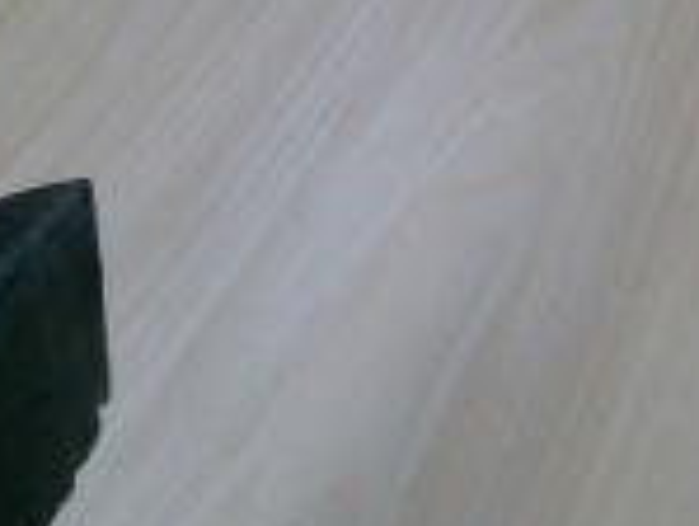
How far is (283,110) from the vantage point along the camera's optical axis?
29.5 cm

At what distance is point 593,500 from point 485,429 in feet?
0.10

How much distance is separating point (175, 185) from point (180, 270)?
0.03 m

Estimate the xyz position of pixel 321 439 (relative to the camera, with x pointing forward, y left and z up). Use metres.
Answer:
(0.252, 0.006, -0.042)

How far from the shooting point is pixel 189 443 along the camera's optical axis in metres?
0.26

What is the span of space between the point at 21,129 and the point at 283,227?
8.6cm

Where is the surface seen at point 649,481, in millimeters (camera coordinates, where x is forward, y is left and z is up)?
(241, -71, -51)

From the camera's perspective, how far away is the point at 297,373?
26.0 centimetres

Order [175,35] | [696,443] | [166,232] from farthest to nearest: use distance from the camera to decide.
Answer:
[175,35] > [166,232] > [696,443]

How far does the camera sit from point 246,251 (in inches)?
10.87

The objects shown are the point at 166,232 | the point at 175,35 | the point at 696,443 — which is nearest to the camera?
the point at 696,443

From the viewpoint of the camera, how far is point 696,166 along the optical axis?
0.28 metres

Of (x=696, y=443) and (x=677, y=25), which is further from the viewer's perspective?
(x=677, y=25)

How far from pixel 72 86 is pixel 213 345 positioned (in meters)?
0.10

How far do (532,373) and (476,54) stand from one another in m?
0.10

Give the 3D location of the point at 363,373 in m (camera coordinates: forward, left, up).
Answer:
(0.259, -0.004, -0.027)

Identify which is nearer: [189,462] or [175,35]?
[189,462]

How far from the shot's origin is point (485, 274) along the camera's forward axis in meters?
0.27

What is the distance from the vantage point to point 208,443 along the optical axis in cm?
25.4

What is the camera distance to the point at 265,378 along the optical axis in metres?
0.26

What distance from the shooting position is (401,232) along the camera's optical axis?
0.27 metres

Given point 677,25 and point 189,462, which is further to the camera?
point 677,25

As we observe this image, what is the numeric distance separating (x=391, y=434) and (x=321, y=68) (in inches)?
4.41
